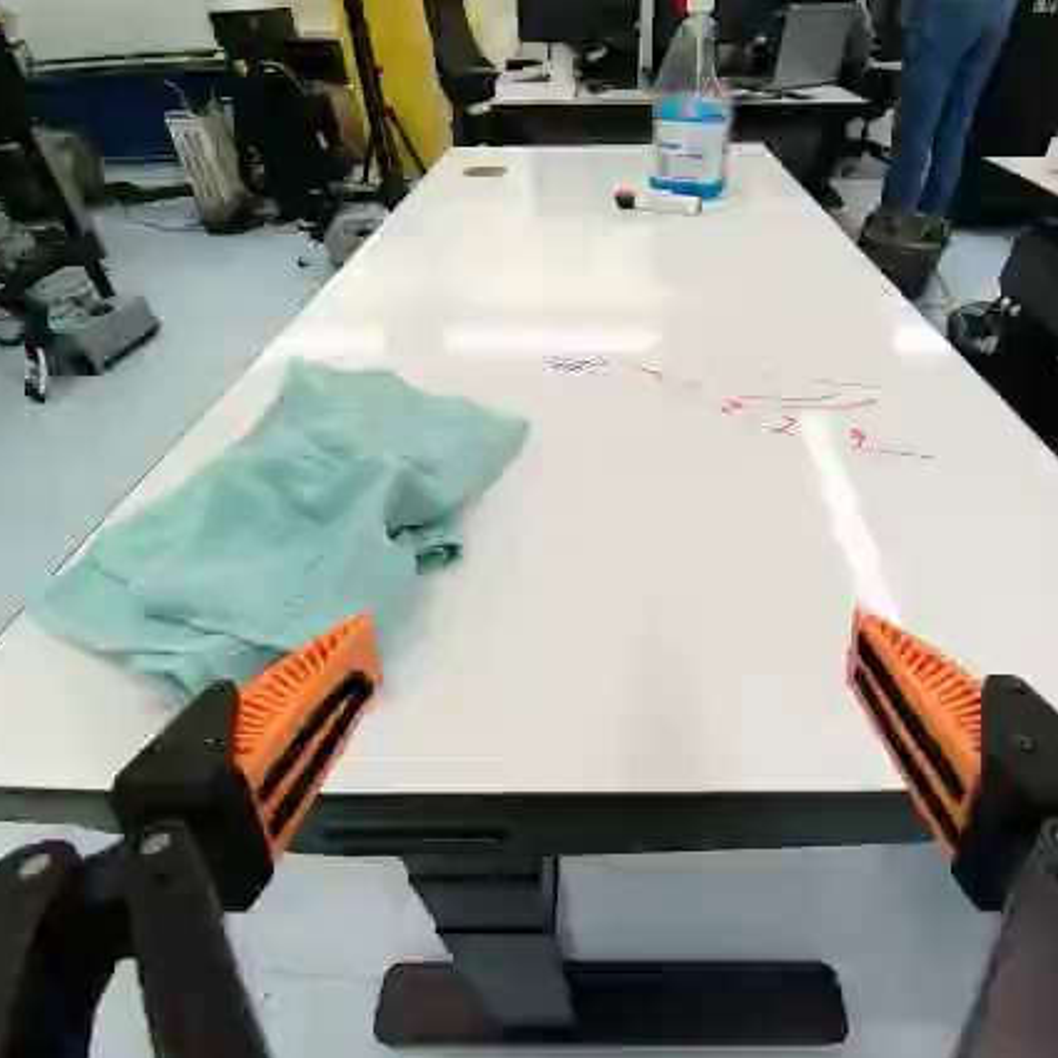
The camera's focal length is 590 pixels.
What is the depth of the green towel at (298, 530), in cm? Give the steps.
Actual size ≈ 22.9 cm
Edge pixels: (141, 672), (450, 396)
Apparent size = √((450 − 141)² + (672 − 396)²) = 414 px
Distance = focal length × actual size / apparent size = 590 × 22.9 / 414 = 32.6 cm
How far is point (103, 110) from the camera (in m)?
3.99
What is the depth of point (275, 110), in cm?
296.0
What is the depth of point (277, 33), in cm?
259.9
